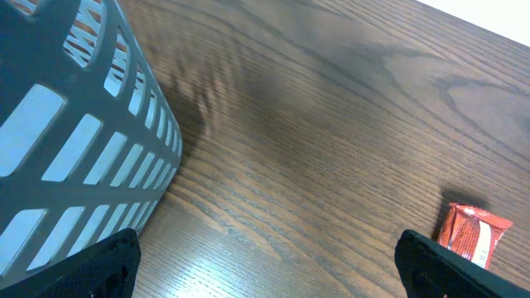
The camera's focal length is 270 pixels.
* **remaining TCP advance to the orange wrapper at x=474, y=228:** 118 mm
* **the orange wrapper at x=474, y=228 lateral side relative to the gripper:** Right
